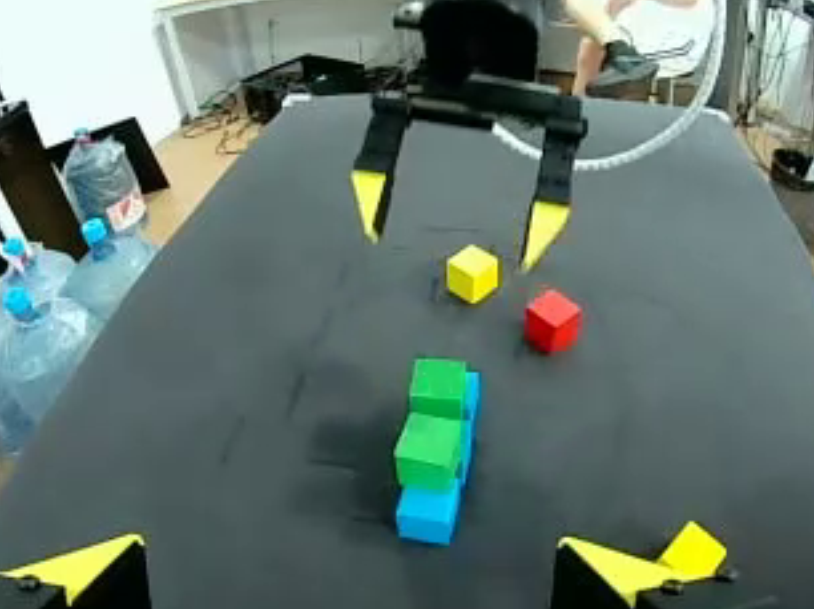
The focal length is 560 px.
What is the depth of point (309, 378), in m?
0.420
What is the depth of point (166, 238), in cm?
205.3
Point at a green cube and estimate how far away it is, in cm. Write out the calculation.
Position in the image: (432, 442)
Edges: (421, 488), (436, 415)
Apparent span = √((436 − 421)² + (488 − 415)²) = 75 px
Actual span ≈ 4.1 cm
Depth = focal length × actual span / apparent span = 560 × 4.1 / 75 = 30.6 cm
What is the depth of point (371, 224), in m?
0.325
